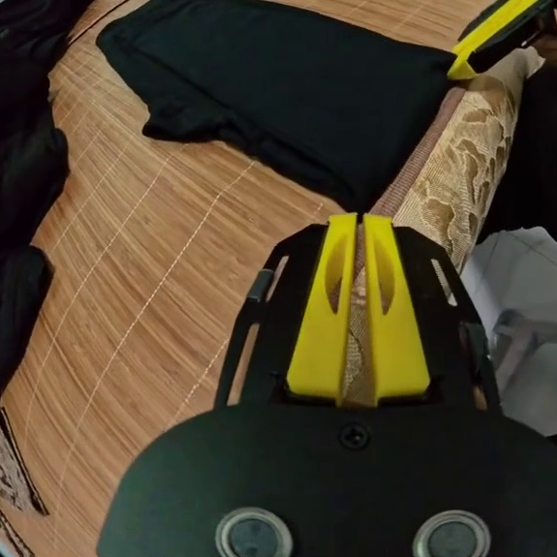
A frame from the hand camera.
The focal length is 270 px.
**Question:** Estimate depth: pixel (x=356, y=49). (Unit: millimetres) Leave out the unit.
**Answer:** 166

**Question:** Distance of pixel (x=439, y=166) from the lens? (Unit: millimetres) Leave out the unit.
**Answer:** 156

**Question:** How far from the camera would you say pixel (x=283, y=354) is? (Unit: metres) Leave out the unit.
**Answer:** 0.074

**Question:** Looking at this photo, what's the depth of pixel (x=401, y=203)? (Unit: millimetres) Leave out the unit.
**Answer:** 157

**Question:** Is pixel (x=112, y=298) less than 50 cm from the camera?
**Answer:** yes

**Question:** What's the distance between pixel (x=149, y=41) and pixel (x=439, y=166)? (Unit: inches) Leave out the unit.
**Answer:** 14.4

